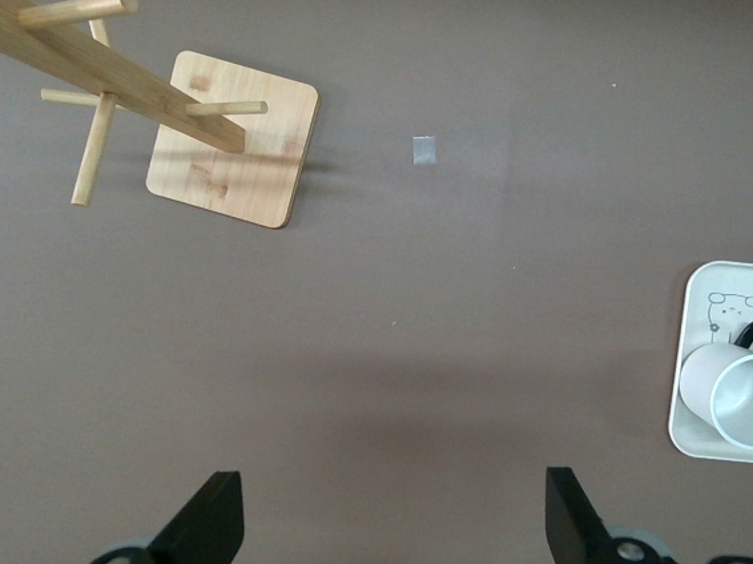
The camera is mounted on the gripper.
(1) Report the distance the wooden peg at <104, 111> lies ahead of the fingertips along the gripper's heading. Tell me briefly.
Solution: Something like 0.195 m.
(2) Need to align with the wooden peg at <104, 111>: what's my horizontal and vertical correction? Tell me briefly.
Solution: 0.209 m to the left and 0.164 m up, then it's aligned.
